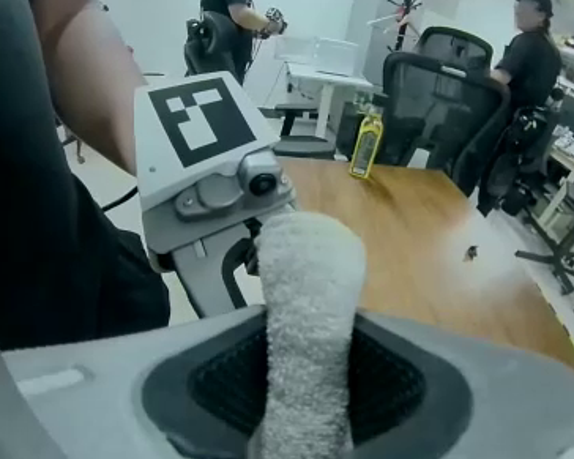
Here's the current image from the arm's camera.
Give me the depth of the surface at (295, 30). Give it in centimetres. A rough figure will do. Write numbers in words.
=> One hundred eighty-seven centimetres.
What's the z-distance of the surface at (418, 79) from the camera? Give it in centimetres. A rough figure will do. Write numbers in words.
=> Seventy-one centimetres.
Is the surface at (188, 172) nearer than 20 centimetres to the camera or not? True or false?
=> True.
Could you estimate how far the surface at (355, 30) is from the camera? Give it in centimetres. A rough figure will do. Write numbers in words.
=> One hundred sixty-nine centimetres.
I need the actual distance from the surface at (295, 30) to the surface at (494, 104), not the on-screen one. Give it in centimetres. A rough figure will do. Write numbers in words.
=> Two hundred ten centimetres.
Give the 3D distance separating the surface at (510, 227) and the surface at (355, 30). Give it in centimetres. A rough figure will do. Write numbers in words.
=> Two hundred thirty-five centimetres.
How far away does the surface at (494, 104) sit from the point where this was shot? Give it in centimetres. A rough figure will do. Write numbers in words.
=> Sixty-two centimetres.
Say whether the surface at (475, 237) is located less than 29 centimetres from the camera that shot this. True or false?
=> False.
